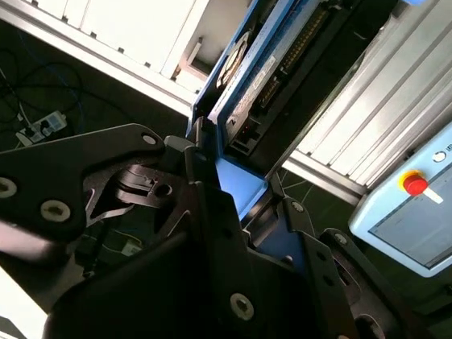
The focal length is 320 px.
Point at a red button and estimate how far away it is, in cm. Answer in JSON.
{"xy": [414, 183], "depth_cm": 45.9}
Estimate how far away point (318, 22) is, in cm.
11.0
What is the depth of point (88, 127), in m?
1.38
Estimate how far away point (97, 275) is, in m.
0.07
